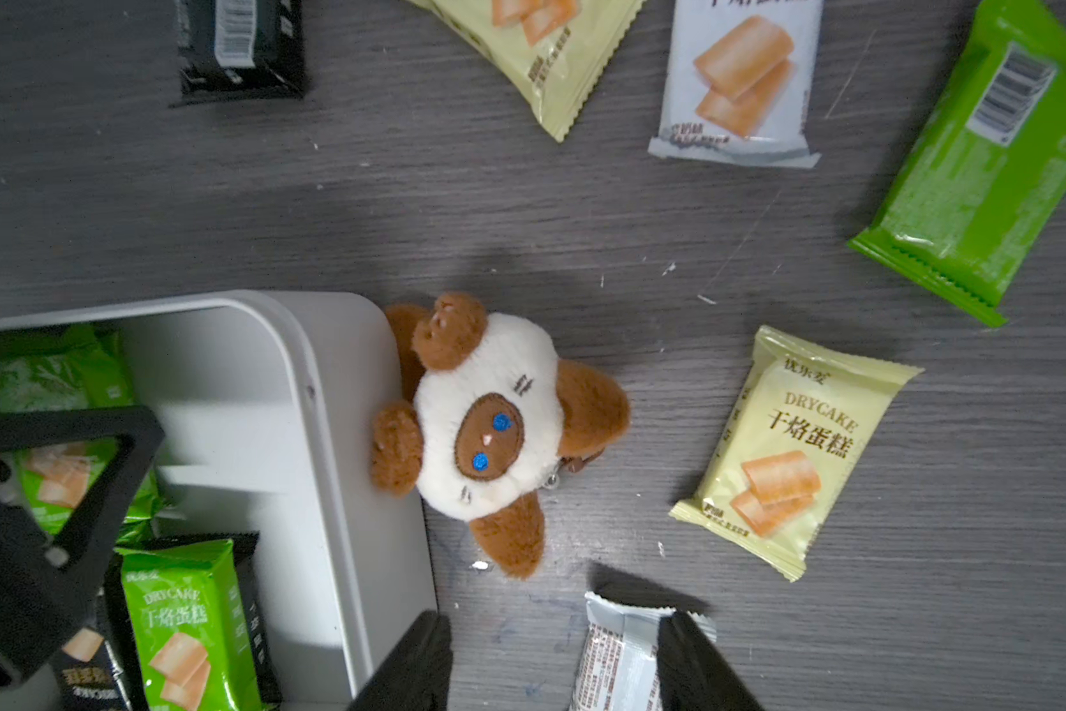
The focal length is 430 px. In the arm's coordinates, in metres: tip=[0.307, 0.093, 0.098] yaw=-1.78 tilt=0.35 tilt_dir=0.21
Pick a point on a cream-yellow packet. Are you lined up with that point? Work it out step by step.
Cream-yellow packet: at (799, 451)
Going straight down, the gripper lands at: (601, 480)
Error right in the picture ≈ 0.073 m
Error up in the picture ≈ 0.019 m
Picture right, in the arm's axes = (cos(yaw), sin(yaw)) = (cos(-1.78), sin(-1.78)) = (-0.208, -0.978)
Picture up, in the arm's axes = (-sin(yaw), cos(yaw)) = (0.978, -0.208)
Move = error right · picture right + error up · picture up = 0.073 · (-0.208, -0.978) + 0.019 · (0.978, -0.208) = (0.003, -0.075) m
Target = tip + move = (0.307, 0.093) + (0.003, -0.075) = (0.310, 0.018) m
Distance to move = √(0.003² + (-0.075)²) = 0.075 m
Lined up (within 0.02 m)? 0.075 ≥ 0.02, so no
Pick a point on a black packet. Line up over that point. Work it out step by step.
Black packet: at (94, 668)
Going straight down, the gripper lands at: (601, 480)
Error right in the picture ≈ -0.218 m
Error up in the picture ≈ -0.079 m
Picture right, in the arm's axes = (cos(yaw), sin(yaw)) = (cos(-1.78), sin(-1.78)) = (-0.208, -0.978)
Picture up, in the arm's axes = (-sin(yaw), cos(yaw)) = (0.978, -0.208)
Move = error right · picture right + error up · picture up = -0.218 · (-0.208, -0.978) + (-0.079) · (0.978, -0.208) = (-0.032, 0.230) m
Target = tip + move = (0.307, 0.093) + (-0.032, 0.230) = (0.275, 0.323) m
Distance to move = √((-0.032)² + 0.230²) = 0.232 m
Lined up before the move (within 0.02 m)? 0.232 ≥ 0.02, so no
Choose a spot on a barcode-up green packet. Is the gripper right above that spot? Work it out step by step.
Barcode-up green packet: at (987, 157)
Going straight down, the gripper lands at: (601, 480)
Error right in the picture ≈ 0.121 m
Error up in the picture ≈ 0.110 m
Picture right, in the arm's axes = (cos(yaw), sin(yaw)) = (cos(-1.78), sin(-1.78)) = (-0.208, -0.978)
Picture up, in the arm's axes = (-sin(yaw), cos(yaw)) = (0.978, -0.208)
Move = error right · picture right + error up · picture up = 0.121 · (-0.208, -0.978) + 0.110 · (0.978, -0.208) = (0.082, -0.141) m
Target = tip + move = (0.307, 0.093) + (0.082, -0.141) = (0.389, -0.048) m
Distance to move = √(0.082² + (-0.141)²) = 0.163 m
Lined up (within 0.02 m)? 0.163 ≥ 0.02, so no
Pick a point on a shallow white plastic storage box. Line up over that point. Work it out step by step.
Shallow white plastic storage box: at (362, 426)
Going straight down, the gripper lands at: (601, 480)
Error right in the picture ≈ -0.082 m
Error up in the picture ≈ 0.029 m
Picture right, in the arm's axes = (cos(yaw), sin(yaw)) = (cos(-1.78), sin(-1.78)) = (-0.208, -0.978)
Picture up, in the arm's axes = (-sin(yaw), cos(yaw)) = (0.978, -0.208)
Move = error right · picture right + error up · picture up = -0.082 · (-0.208, -0.978) + 0.029 · (0.978, -0.208) = (0.045, 0.074) m
Target = tip + move = (0.307, 0.093) + (0.045, 0.074) = (0.352, 0.167) m
Distance to move = √(0.045² + 0.074²) = 0.087 m
Lined up before the move (within 0.02 m)? 0.087 ≥ 0.02, so no
